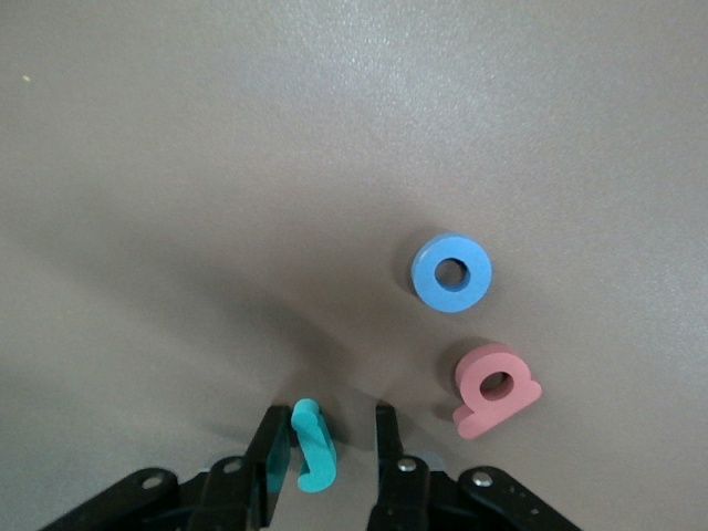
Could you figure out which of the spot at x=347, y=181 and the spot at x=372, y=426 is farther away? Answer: spot at x=372, y=426
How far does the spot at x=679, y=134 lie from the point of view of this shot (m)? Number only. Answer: 0.131
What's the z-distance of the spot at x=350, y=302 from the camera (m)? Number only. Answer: 0.144
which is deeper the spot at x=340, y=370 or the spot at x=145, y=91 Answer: spot at x=340, y=370
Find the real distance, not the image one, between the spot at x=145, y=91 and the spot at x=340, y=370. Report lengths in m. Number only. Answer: 0.108
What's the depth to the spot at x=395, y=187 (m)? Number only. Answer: 0.135
